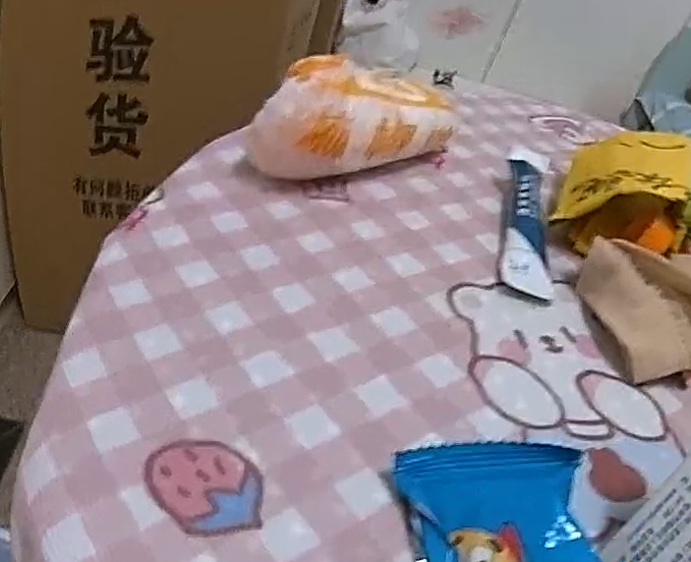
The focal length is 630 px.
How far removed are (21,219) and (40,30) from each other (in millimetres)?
334

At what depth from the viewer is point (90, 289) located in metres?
0.194

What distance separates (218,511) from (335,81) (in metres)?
0.163

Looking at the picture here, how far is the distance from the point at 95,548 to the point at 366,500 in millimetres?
68

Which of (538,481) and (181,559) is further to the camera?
(538,481)

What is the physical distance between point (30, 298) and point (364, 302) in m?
1.068

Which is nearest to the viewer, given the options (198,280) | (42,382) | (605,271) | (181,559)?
(181,559)

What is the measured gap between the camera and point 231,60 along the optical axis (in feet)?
2.693

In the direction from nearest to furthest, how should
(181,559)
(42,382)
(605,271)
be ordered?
1. (181,559)
2. (605,271)
3. (42,382)

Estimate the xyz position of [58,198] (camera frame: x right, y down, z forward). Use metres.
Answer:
(-0.475, -0.160, 0.957)

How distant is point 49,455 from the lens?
0.471 ft

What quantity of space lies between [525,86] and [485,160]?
1.298 meters

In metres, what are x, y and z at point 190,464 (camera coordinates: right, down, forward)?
(-0.040, 0.043, 0.149)

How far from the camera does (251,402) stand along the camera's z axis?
0.168 meters

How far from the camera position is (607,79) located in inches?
56.93

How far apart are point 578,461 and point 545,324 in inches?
2.96

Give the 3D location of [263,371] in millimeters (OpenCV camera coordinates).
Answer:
(-24, 25, 178)

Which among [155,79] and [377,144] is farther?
[155,79]

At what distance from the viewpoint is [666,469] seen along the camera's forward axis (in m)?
0.173

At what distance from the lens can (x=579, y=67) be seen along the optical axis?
4.729 feet

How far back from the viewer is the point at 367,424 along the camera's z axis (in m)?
0.169

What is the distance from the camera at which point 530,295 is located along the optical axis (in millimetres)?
234

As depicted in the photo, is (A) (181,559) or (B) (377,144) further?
(B) (377,144)
